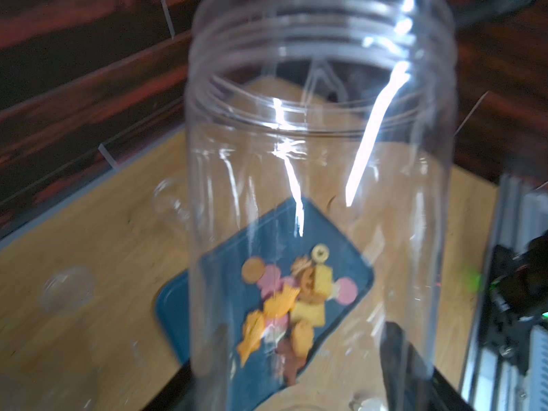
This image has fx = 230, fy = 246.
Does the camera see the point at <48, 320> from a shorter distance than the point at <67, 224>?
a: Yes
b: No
a: Yes

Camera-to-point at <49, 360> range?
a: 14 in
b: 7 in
a: 14 in

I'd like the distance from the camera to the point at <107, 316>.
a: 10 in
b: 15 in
b: 15 in

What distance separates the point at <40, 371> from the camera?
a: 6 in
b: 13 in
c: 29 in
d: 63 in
b: 13 in

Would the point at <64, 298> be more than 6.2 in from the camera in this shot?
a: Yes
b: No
a: Yes

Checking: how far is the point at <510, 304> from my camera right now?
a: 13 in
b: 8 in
a: 13 in

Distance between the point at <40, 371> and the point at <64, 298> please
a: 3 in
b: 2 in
a: 3 in

